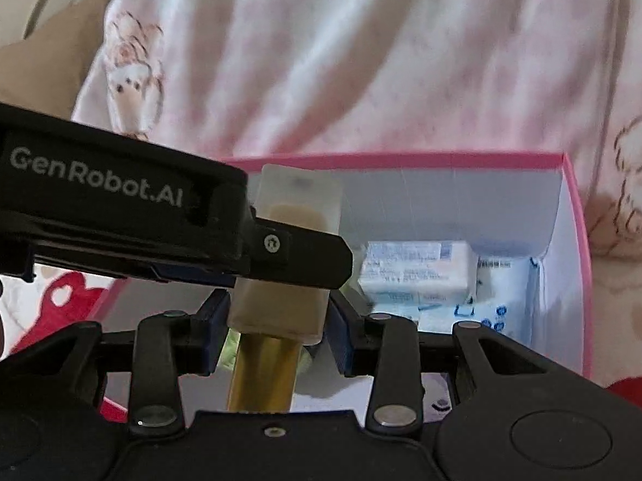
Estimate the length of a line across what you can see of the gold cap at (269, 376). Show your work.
True size ≈ 2.0 cm
Opposite edges: (233, 369), (295, 382)
Size in the image = sqrt((295 - 233)^2 + (382 - 369)^2) = 63 px
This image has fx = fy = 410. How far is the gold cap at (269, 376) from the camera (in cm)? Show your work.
Depth = focal length * true size / size in the image = 410 * 2.0 / 63 = 13.0 cm
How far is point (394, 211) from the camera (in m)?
0.321
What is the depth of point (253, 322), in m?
0.121
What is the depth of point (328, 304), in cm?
12.3
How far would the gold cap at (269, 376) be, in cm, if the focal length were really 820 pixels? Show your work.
Depth = focal length * true size / size in the image = 820 * 2.0 / 63 = 26.0 cm
